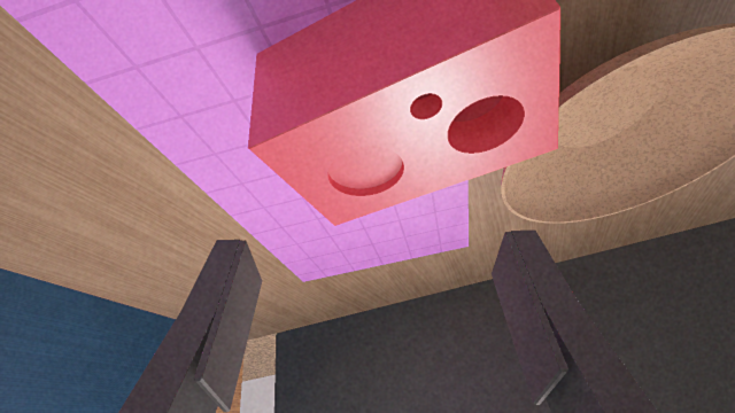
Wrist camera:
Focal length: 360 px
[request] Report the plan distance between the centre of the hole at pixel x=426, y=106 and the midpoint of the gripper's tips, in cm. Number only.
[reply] 3
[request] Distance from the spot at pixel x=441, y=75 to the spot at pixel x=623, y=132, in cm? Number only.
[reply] 23
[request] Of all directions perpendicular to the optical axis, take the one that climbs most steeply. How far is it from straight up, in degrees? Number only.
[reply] 34
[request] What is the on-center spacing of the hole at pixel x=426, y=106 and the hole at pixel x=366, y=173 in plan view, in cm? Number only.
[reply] 5
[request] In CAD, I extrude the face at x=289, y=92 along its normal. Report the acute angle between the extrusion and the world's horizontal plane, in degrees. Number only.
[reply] 0
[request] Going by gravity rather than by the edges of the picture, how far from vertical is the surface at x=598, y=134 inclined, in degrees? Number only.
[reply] 90
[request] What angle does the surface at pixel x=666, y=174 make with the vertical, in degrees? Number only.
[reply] 39
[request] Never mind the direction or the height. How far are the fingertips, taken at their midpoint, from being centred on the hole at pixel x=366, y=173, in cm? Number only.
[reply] 3
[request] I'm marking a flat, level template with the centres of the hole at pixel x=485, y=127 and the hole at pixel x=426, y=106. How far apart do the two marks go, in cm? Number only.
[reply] 3
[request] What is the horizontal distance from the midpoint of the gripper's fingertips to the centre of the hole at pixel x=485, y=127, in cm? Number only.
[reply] 6
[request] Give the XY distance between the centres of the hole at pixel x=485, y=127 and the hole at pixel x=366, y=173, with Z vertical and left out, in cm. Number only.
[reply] 6
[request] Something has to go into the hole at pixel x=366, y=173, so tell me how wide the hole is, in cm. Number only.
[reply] 4
